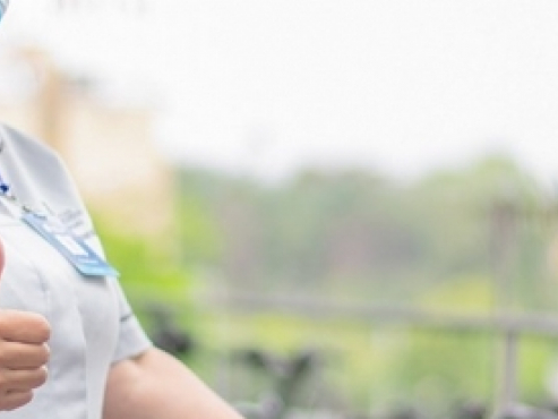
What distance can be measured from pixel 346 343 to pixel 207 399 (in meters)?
5.29

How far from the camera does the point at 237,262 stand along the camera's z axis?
142 feet

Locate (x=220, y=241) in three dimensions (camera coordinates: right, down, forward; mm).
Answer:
(-1613, 885, 44990)

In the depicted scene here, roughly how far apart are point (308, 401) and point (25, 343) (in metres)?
3.82

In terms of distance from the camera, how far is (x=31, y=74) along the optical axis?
41.0 ft

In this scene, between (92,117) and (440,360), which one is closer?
(440,360)

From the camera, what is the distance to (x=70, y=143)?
23.5 metres

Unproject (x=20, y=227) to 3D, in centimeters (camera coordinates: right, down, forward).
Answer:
(-26, 2, 166)

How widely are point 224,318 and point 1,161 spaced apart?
17.4ft

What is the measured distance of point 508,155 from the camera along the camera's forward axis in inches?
2007

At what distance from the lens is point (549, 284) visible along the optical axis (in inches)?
698

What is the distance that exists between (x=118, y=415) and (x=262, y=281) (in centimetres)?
4099

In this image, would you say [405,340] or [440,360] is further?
[440,360]

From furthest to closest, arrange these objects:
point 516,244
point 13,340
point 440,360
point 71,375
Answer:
point 516,244 > point 440,360 > point 71,375 > point 13,340

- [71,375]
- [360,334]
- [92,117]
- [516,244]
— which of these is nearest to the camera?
[71,375]

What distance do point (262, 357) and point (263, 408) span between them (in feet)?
1.86

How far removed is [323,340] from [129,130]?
21.0 m

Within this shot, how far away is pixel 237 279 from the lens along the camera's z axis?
4314 cm

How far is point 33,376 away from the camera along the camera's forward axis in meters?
1.27

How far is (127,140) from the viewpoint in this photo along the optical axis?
92.0ft

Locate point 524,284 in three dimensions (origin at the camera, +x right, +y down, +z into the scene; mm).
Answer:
(2678, 824, 18144)

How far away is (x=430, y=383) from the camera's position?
284 inches

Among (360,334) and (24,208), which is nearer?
(24,208)
